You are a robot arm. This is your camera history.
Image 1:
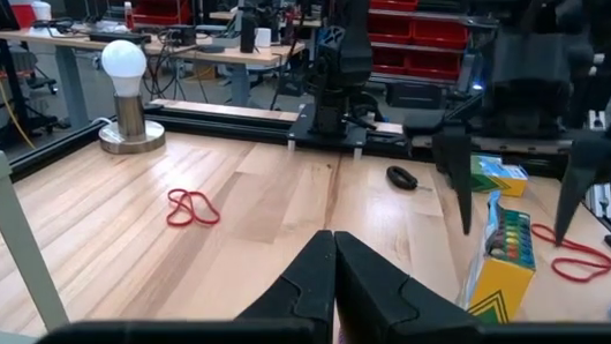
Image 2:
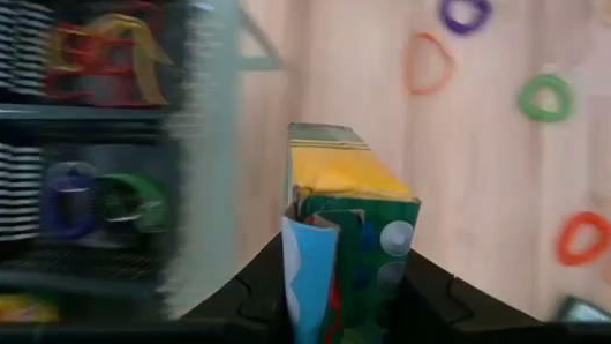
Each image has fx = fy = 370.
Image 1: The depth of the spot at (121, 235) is 38 centimeters.
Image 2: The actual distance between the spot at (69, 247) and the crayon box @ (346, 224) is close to 29 centimeters.
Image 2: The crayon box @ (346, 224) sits 7 centimeters from the camera.
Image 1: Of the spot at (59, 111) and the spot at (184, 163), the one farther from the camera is the spot at (59, 111).
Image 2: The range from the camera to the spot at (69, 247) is 29 centimeters.
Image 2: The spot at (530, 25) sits 40 centimeters from the camera.
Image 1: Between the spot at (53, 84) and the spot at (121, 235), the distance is 346 centimeters.
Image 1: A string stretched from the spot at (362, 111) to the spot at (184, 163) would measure 34 centimeters.
